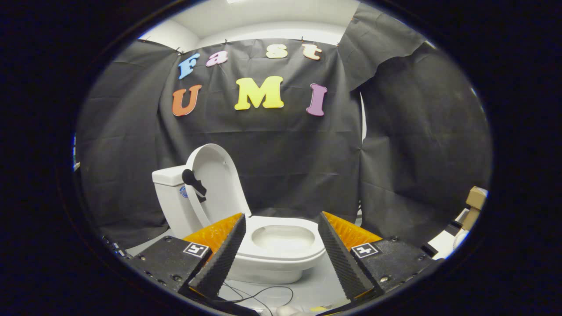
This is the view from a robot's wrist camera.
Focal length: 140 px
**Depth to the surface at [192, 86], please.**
90.5cm.

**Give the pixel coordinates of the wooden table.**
No wooden table visible.

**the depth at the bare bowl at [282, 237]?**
63.3cm.

